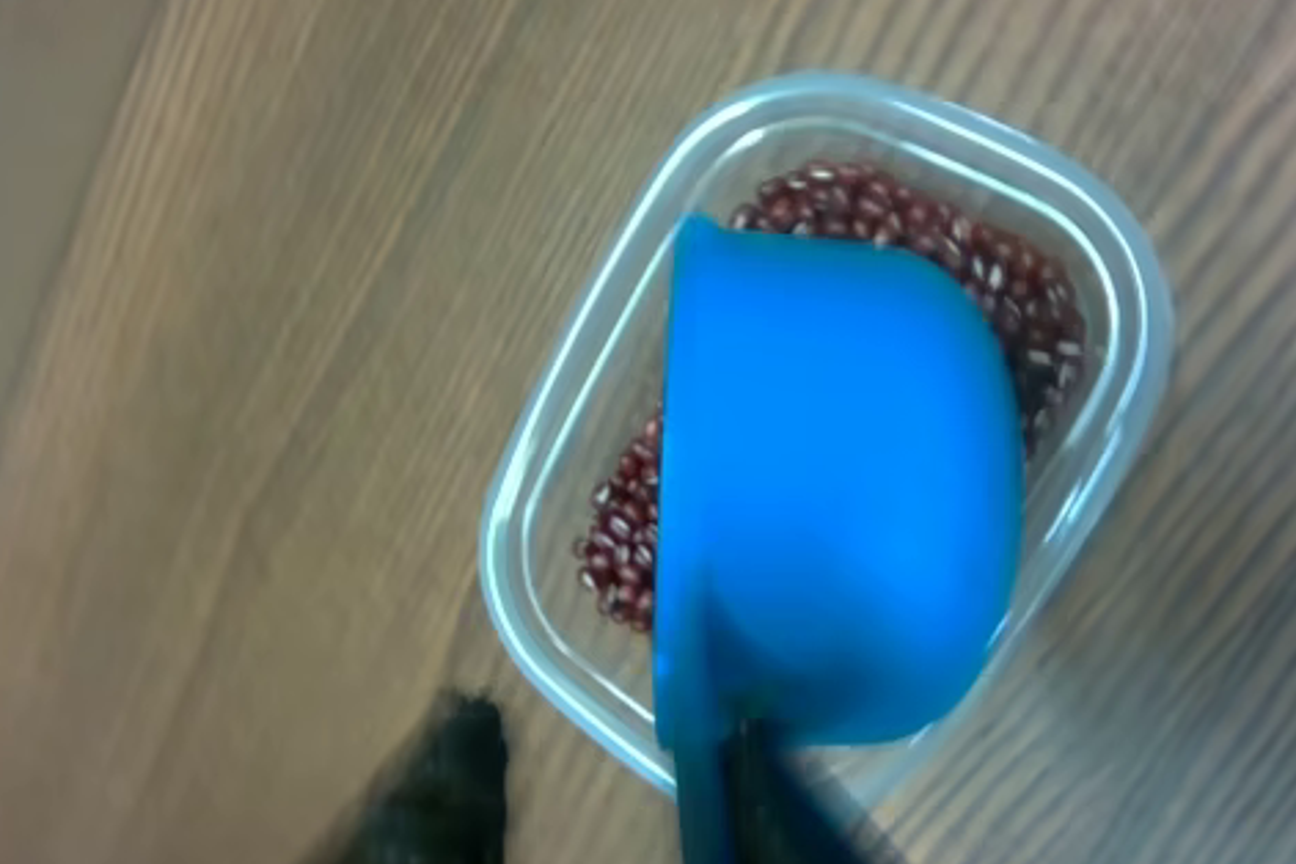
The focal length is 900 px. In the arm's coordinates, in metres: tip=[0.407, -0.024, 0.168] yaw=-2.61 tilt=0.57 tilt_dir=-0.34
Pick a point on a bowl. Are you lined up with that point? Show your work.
Bowl: pixel (804, 116)
Spot straight below the gripper: (857, 539)
Error right in the image ≈ -0.003 m
Error up in the image ≈ 0.102 m
Image right, in the arm's axes = (cos(yaw), sin(yaw)) = (cos(-2.61), sin(-2.61)) = (-0.862, -0.507)
Image up, in the arm's axes = (-sin(yaw), cos(yaw)) = (0.507, -0.862)
Move = error right × image right + error up × image up = -0.003 × (-0.862, -0.507) + 0.102 × (0.507, -0.862) = (0.054, -0.086) m
Target = tip + move = (0.407, -0.024) + (0.054, -0.086) = (0.461, -0.110) m
Distance to move = √(0.054² + (-0.086)²) = 0.102 m
Lined up (within 0.02 m)? 0.102 ≥ 0.02, so no
